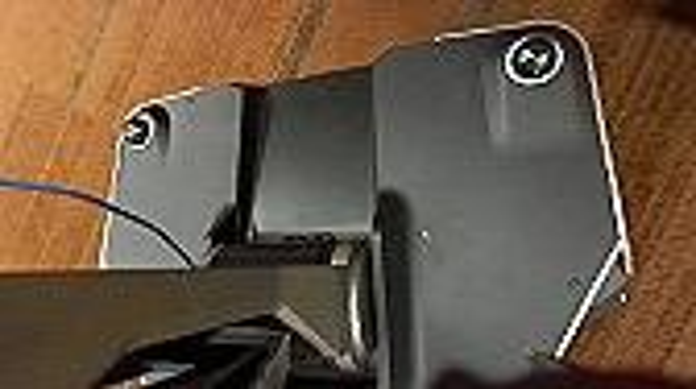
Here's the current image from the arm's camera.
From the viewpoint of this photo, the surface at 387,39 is 74.3 cm away.
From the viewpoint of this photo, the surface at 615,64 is 60.9 cm away.
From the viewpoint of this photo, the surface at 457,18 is 70.4 cm away.
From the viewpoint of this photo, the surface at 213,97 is 54.0 cm away.
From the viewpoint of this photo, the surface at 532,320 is 35.7 cm away.
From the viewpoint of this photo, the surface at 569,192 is 36.7 cm away.
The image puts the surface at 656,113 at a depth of 58.3 cm.
